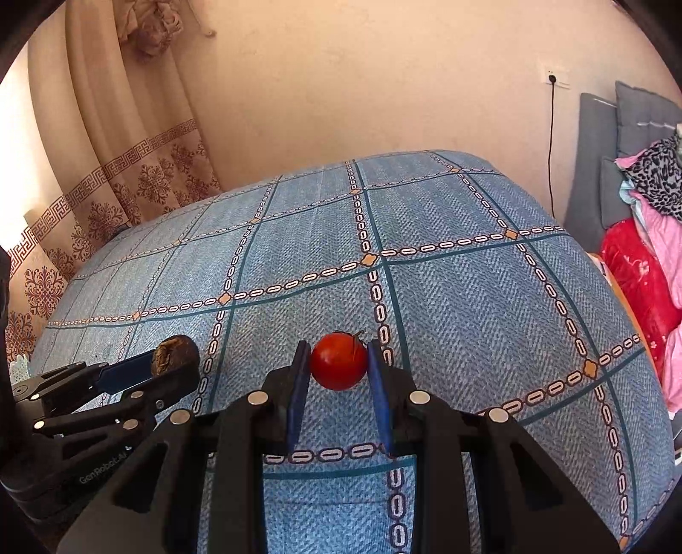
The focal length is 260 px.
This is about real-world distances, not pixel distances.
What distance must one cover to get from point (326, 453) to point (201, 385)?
102 mm

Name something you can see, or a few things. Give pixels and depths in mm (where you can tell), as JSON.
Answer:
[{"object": "grey padded headboard", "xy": [605, 141]}, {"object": "beige curtain", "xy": [128, 171], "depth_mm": 545}, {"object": "small red tomato", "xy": [339, 361], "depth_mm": 110}, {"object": "brown fruit", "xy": [175, 356], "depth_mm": 134}]

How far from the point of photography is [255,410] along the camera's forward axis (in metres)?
0.07

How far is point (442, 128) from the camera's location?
84.1 centimetres

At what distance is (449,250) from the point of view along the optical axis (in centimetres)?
19.1

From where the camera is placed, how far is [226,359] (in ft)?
0.56

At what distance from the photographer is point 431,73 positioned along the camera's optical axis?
69.7cm

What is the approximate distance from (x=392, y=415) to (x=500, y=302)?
0.393 feet

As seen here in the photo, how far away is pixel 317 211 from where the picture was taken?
0.933 feet

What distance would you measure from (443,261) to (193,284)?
23.2cm

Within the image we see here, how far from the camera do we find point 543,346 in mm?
117

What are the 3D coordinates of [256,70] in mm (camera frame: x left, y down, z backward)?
(307, -782, -707)

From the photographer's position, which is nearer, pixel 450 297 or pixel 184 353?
pixel 184 353

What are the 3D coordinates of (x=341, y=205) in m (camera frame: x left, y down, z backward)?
(-0.003, -0.083, -0.280)

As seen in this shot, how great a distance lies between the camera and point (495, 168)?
0.28 meters

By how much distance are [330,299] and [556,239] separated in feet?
0.67

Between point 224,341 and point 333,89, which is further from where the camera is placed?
point 333,89

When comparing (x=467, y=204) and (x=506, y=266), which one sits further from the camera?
(x=467, y=204)
